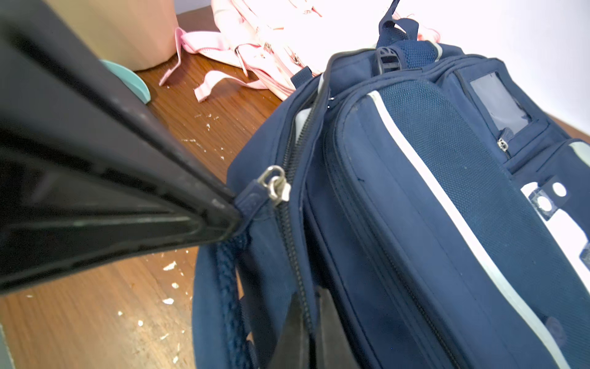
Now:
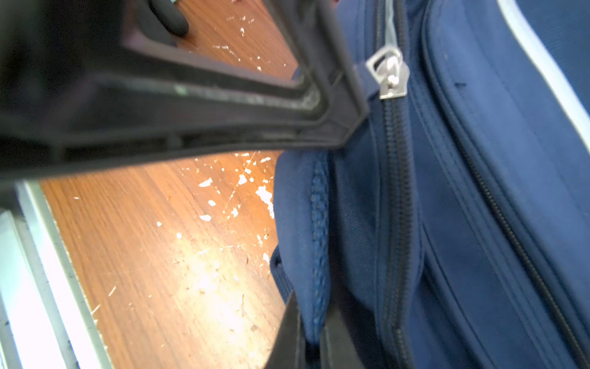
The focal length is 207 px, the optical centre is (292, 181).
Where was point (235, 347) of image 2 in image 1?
out of view
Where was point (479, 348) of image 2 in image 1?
out of view
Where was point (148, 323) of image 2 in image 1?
out of view
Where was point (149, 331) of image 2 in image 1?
out of view
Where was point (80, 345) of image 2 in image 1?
out of view
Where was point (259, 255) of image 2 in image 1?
hidden
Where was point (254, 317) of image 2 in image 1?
out of view
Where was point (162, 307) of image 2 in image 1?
out of view
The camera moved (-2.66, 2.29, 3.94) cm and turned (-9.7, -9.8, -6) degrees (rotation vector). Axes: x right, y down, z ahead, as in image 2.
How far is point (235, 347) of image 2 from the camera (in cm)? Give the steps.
Same point in image 1: out of view, so can't triangulate
Depth by eye ≈ 16.6 cm
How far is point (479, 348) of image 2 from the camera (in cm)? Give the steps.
Same point in image 1: out of view, so can't triangulate
Depth by eye ≈ 10.4 cm
